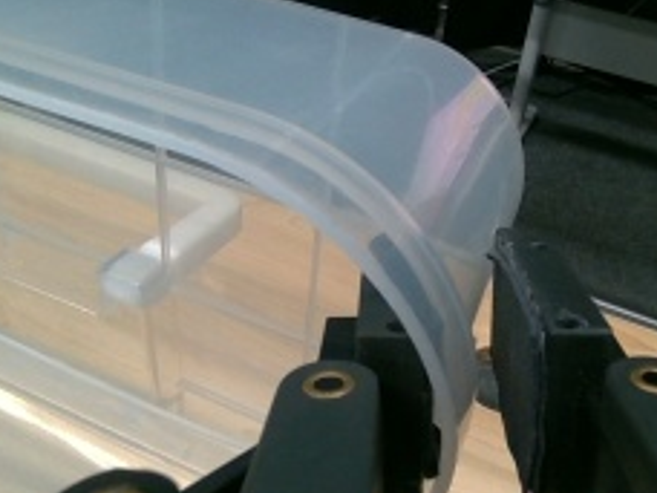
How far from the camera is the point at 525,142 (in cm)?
168.6

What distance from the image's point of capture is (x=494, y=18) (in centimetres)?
198.1

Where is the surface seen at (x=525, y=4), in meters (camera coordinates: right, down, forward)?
(0.626, -0.767, 1.909)

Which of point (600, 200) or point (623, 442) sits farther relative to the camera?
point (600, 200)

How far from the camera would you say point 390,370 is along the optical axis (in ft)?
0.26

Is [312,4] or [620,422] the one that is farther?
[312,4]

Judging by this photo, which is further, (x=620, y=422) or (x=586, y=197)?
(x=586, y=197)

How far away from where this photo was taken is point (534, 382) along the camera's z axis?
0.07 m

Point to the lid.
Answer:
(430, 180)

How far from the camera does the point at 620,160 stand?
163.2cm

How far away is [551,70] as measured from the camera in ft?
6.48

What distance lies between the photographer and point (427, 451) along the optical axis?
0.261 ft

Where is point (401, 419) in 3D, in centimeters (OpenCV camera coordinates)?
(0.9, 2.2, 7.9)

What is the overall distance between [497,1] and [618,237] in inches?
36.85

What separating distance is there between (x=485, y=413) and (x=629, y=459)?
327mm

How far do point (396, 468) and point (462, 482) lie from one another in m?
0.29

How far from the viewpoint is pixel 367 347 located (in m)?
0.08

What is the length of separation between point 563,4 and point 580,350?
1.61 m
